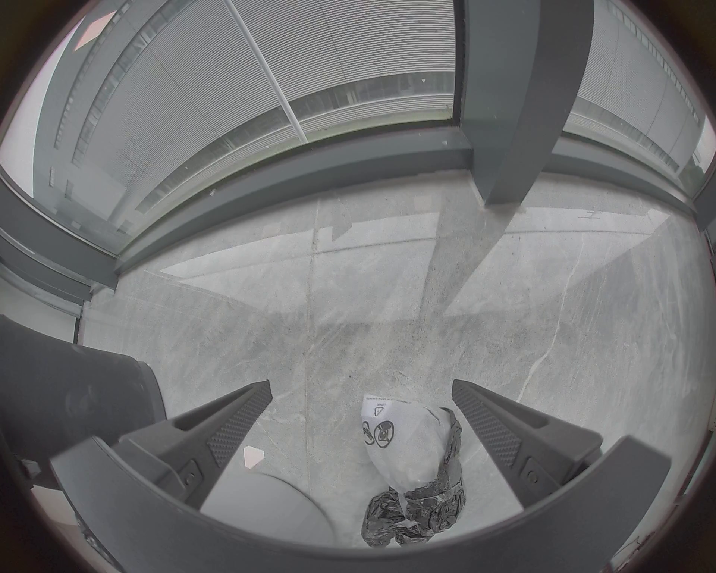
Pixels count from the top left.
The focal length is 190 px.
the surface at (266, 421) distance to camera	0.418 m
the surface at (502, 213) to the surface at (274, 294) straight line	0.694 m
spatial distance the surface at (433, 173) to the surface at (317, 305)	0.536 m
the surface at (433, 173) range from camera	0.532 m
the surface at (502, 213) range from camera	0.439 m
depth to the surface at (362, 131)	0.548 m
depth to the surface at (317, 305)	0.487 m
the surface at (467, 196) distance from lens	0.480 m
